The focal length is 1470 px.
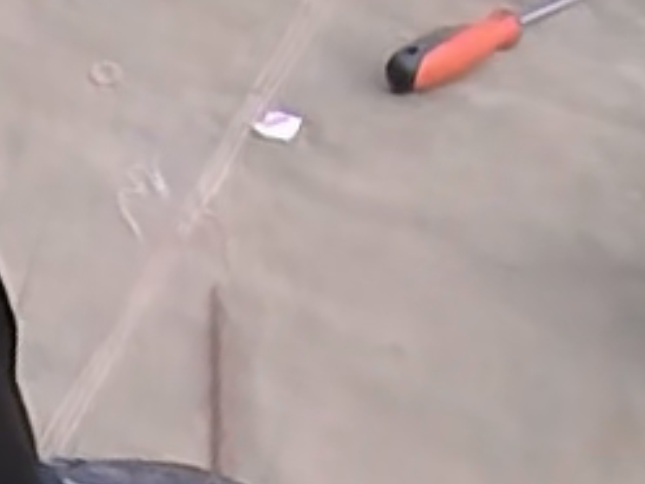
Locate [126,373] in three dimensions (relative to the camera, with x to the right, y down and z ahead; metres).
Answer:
(-0.106, 0.071, 0.783)

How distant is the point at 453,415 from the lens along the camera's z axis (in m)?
0.797

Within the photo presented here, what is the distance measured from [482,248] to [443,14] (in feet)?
0.681

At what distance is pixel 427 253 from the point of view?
0.857 m

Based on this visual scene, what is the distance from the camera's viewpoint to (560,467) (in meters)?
0.778

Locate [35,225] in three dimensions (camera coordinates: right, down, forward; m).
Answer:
(-0.166, -0.010, 0.837)

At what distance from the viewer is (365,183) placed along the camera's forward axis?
2.910 feet

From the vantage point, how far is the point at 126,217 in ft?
2.797

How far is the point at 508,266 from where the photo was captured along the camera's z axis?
863 millimetres

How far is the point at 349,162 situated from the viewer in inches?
35.39

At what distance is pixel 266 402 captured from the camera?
78.7 centimetres

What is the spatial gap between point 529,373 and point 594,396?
0.037m

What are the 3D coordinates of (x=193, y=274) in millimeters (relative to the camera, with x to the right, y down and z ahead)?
(-73, 18, 830)

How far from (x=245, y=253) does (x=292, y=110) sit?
12.5 cm

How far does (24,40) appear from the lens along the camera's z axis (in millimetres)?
940
